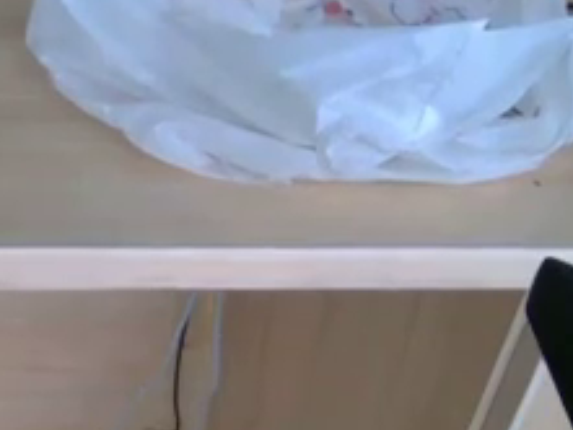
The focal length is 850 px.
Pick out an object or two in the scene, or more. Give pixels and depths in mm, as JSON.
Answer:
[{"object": "white shopping bag", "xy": [320, 6], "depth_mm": 559}]

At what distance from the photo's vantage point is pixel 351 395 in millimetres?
564

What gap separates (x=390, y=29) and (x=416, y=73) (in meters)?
0.015

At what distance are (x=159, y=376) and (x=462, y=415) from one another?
0.552 metres

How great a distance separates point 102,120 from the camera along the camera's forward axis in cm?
39.2

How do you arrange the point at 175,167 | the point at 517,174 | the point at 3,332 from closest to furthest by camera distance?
the point at 175,167 → the point at 517,174 → the point at 3,332

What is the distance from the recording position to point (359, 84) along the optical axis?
0.889 ft

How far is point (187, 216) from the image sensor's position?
326 mm

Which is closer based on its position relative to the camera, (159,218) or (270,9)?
(159,218)

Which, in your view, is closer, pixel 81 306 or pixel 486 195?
pixel 486 195

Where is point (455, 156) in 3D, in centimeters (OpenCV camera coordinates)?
(6.0, -2.0, 33.4)

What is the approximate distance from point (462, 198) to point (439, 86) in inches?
3.88

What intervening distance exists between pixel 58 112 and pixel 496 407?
0.812 ft

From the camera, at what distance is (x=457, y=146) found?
0.313m

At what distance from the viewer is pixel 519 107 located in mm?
310

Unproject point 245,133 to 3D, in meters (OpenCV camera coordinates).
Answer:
(-0.018, -0.031, 0.343)

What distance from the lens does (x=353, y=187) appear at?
0.366 metres

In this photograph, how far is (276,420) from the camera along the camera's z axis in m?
0.712
